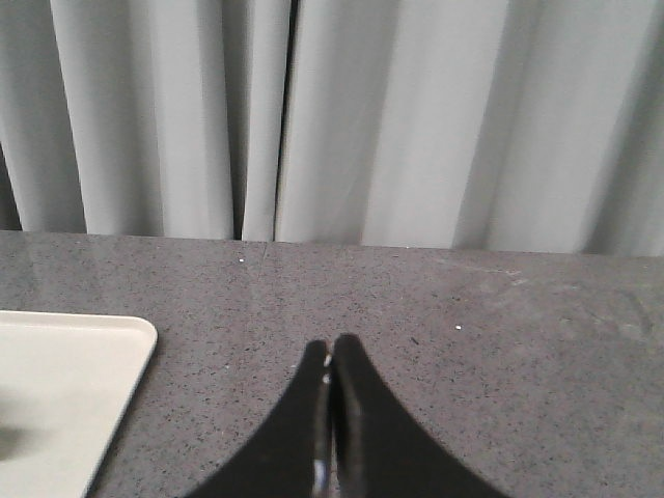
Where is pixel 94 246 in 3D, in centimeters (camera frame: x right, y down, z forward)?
(-29.0, 1.2, 63.7)

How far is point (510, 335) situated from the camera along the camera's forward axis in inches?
20.54

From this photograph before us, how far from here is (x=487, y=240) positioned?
715 millimetres

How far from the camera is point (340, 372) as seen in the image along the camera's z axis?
94 millimetres

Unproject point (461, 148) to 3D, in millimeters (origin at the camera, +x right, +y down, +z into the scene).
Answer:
(158, -105, 612)

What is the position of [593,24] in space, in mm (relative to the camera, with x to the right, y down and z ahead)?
(292, -235, 568)

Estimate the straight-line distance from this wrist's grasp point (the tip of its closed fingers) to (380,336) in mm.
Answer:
401

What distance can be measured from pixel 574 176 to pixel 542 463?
1.258 feet

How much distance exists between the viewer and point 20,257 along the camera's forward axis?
604mm

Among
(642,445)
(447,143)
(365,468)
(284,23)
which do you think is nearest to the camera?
(365,468)

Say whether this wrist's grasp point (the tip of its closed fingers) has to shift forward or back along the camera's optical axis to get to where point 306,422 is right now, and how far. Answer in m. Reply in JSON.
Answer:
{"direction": "back", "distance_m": 0.038}

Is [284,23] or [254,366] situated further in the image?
[284,23]

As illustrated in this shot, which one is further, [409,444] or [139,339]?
[139,339]

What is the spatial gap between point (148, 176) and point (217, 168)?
11.1cm

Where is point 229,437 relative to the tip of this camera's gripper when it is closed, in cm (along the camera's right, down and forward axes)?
(-7.9, 12.2, 27.9)

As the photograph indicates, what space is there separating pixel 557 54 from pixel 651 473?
0.442m

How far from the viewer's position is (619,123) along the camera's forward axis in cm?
60.2

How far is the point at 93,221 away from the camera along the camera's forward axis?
66.2cm

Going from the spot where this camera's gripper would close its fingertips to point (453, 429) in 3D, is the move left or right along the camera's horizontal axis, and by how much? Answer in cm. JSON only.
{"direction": "right", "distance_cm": 9.7}

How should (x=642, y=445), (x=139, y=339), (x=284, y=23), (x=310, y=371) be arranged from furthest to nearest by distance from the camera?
(x=284, y=23) → (x=139, y=339) → (x=642, y=445) → (x=310, y=371)

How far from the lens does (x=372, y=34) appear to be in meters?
0.581

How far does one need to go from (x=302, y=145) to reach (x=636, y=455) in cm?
43.9

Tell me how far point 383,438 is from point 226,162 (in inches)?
22.95

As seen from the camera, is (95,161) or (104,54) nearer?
(104,54)

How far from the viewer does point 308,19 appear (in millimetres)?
545

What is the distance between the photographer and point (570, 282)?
61.7 cm

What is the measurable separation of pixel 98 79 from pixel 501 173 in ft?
1.642
